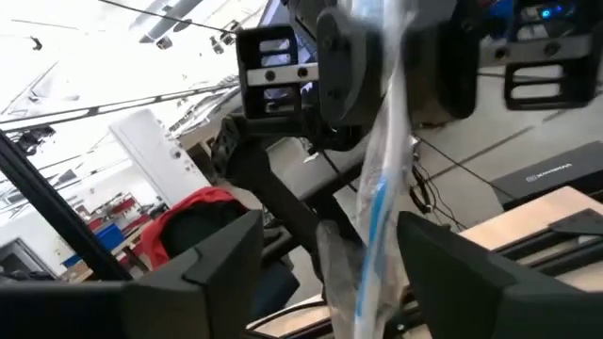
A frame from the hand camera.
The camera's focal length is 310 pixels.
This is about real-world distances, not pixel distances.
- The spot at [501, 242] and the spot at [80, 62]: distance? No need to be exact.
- Somewhere around 4.3 meters.
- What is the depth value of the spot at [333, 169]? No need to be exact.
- It's roughly 1.0 meters from the lens.
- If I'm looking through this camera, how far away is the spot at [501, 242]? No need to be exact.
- It's about 0.5 meters away.
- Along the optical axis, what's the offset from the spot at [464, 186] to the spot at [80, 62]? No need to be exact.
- The spot at [80, 62] sits 1.1 meters further back.
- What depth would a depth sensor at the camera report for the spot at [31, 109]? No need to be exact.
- I'd estimate 3.5 meters.
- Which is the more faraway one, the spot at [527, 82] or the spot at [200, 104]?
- Farther: the spot at [200, 104]
